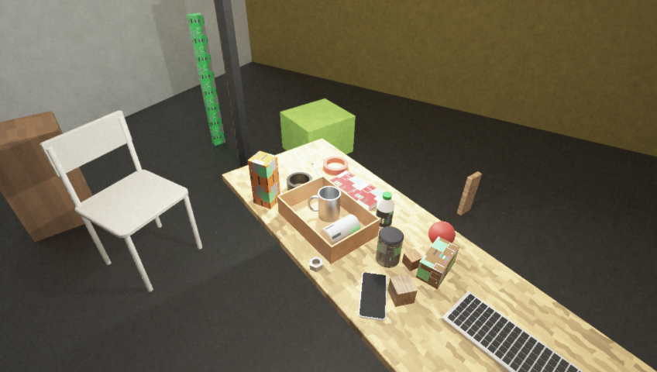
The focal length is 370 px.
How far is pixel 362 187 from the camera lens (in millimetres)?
1408

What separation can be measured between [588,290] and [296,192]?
6.290 ft

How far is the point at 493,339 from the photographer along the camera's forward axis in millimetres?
921

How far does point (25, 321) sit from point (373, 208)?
1.96 metres

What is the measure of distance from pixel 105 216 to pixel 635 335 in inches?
111.04

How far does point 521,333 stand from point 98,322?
2.00 metres

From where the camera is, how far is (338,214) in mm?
1272

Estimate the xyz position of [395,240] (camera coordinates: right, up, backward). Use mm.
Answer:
(192, -156, -1054)

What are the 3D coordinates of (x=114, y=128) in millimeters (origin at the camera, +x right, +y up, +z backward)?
(-1166, 314, -2003)

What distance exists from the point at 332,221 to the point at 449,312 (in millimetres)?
473

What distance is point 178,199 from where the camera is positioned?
6.687ft

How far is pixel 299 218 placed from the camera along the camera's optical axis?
1.18 meters

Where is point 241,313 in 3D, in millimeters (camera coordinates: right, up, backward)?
(-470, -688, -1986)

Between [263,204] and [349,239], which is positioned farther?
[263,204]

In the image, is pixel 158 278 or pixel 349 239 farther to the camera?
pixel 158 278

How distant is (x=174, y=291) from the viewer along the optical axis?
82.28 inches

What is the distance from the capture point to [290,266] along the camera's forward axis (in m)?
2.25

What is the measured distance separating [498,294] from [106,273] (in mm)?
2144

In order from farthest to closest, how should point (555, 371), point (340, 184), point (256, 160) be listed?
point (340, 184)
point (256, 160)
point (555, 371)

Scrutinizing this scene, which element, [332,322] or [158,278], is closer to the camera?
[332,322]

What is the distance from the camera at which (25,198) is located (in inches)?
87.09

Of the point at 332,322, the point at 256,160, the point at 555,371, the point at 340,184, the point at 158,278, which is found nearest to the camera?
the point at 555,371

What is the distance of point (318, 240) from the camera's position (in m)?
1.13
